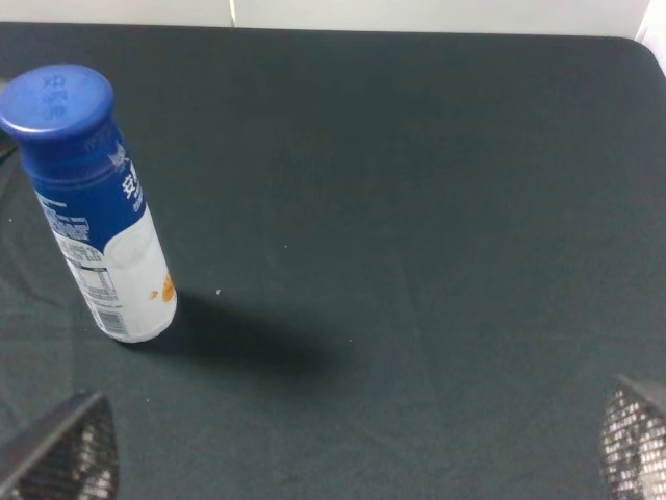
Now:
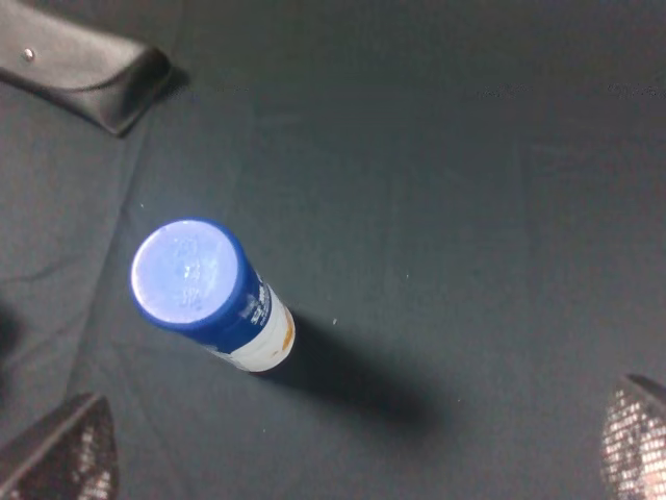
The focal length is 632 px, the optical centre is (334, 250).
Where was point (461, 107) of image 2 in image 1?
[318, 124]
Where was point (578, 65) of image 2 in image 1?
[411, 92]
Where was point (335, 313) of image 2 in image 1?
[218, 284]
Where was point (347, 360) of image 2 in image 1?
[233, 323]
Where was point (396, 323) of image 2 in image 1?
[281, 286]
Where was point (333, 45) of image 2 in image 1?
[198, 88]
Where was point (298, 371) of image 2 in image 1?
[181, 338]
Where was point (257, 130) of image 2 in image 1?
[128, 150]
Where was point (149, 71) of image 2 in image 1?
hidden
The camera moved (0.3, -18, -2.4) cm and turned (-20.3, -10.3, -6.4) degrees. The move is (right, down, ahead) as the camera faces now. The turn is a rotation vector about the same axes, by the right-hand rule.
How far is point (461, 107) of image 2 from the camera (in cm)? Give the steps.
Match in image 1: (318, 124)
Lens distortion: small
Without the rotation = (318, 124) rotated by (20.3, 10.3, 6.4) degrees = (471, -137)
Parallax in y = -137 - 107 = -244 px
Pixels from centre = -137 - 250 = -387 px
Depth = (focal length · move down - pixels from centre · move ahead) / parallax = (632 · (-18) - (-387) · (-2.4)) / (-244) = (-11376 - 928.8) / (-244) = -12304.8 / (-244) = 50.4 cm
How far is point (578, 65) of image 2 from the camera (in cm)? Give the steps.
Match in image 1: (411, 92)
Lens distortion: small
Without the rotation = (411, 92) rotated by (20.3, 10.3, 6.4) degrees = (592, -177)
Parallax in y = -177 - 65 = -242 px
Pixels from centre = -177 - 250 = -427 px
Depth = (focal length · move down - pixels from centre · move ahead) / parallax = (632 · (-18) - (-427) · (-2.4)) / (-242) = (-11376 - 1024.8) / (-242) = -12400.8 / (-242) = 51.2 cm
